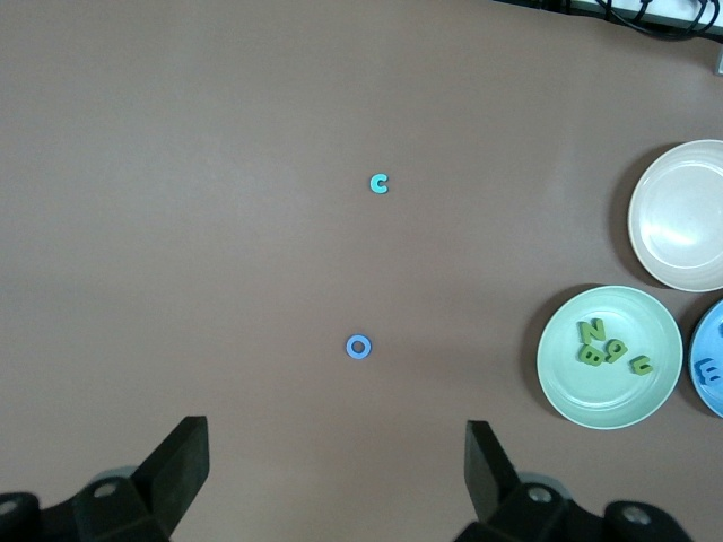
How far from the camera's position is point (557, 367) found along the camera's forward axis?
1.969 ft

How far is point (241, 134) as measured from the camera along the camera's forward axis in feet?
1.874

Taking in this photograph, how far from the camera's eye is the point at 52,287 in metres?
0.584

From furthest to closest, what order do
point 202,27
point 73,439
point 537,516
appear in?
1. point 73,439
2. point 202,27
3. point 537,516

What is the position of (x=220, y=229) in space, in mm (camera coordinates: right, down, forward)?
(-192, -61, 582)

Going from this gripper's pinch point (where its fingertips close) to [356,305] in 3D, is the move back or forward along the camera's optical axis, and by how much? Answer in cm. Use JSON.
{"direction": "forward", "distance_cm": 43.0}

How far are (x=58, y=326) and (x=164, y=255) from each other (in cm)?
17.7

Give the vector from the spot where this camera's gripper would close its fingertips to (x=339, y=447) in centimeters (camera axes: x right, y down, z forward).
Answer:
(-2.6, 17.9, 44.8)

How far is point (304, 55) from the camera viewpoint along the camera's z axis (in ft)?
1.849

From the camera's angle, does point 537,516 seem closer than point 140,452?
Yes

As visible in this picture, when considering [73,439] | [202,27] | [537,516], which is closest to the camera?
[537,516]

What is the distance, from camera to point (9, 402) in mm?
597

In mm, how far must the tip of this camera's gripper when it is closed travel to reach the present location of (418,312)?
441

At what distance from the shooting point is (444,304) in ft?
1.958

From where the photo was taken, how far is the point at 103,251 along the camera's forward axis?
581 mm

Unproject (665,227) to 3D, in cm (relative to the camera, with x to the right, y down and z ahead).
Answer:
(40.8, -6.6, 58.8)

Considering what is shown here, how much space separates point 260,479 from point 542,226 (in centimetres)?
52.5

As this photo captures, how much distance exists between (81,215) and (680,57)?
0.819 m

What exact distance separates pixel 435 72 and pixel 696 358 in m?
0.526

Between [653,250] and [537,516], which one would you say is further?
[653,250]

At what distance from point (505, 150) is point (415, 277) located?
8.13 inches

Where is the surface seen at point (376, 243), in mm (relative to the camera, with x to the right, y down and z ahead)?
(16, -44, 588)

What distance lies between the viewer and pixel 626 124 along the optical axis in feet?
1.902

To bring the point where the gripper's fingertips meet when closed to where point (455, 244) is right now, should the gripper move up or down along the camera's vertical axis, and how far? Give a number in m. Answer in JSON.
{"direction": "up", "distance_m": 0.104}

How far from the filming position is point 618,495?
626mm

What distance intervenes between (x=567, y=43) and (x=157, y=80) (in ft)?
1.762
